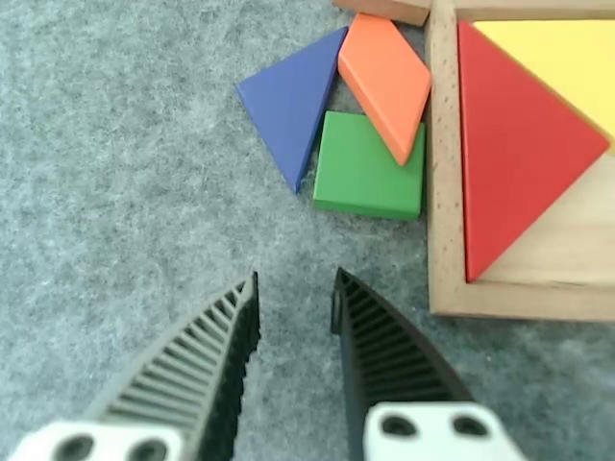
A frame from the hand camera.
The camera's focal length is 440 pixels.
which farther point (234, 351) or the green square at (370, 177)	the green square at (370, 177)
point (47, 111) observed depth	161 mm
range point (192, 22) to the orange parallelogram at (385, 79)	77 mm
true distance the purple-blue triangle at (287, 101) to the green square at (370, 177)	39 mm
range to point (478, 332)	137 mm
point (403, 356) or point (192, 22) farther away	point (192, 22)
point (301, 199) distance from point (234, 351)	64 mm
